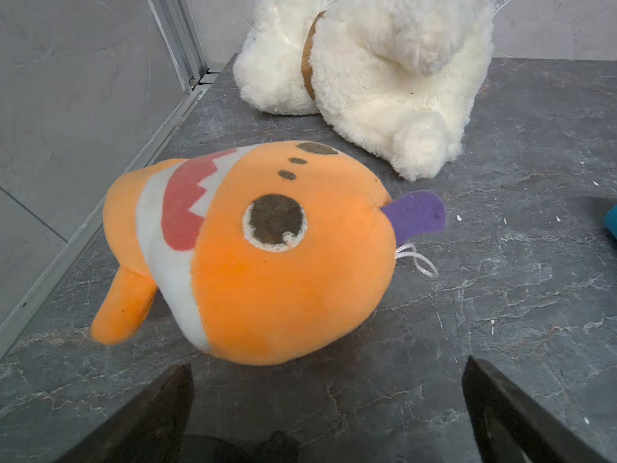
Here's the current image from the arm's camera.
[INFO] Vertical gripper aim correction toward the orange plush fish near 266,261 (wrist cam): up
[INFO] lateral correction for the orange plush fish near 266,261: left
